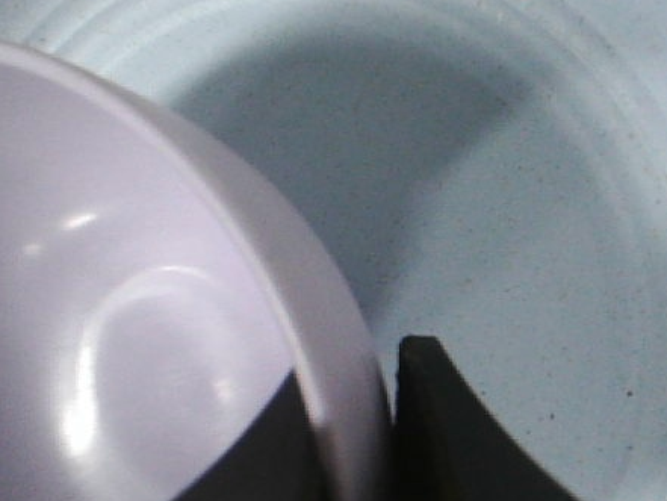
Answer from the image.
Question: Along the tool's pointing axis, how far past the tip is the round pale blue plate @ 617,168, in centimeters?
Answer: 5.5

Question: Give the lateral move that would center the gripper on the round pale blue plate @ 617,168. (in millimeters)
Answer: right 53

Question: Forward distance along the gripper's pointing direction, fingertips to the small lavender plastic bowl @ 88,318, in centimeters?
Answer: 4.5

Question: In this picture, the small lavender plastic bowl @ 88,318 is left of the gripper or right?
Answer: left

